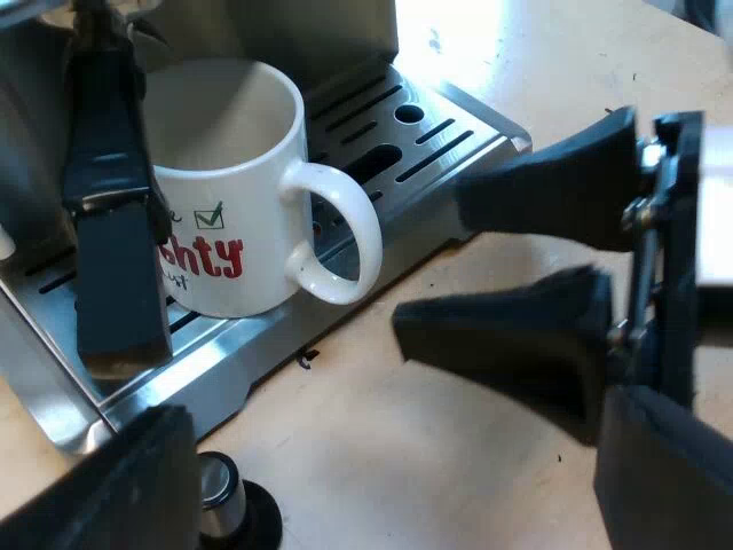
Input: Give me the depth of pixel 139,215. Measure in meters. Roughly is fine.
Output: About 0.19 m.
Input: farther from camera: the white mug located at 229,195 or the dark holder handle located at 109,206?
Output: The white mug.
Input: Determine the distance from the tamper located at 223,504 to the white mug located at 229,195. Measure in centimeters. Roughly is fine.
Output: About 12 cm.
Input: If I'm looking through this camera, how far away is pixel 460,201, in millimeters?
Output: About 297 mm.
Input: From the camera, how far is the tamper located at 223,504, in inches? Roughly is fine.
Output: About 11 in.
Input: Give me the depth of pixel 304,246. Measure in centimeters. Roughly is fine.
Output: About 33 cm.
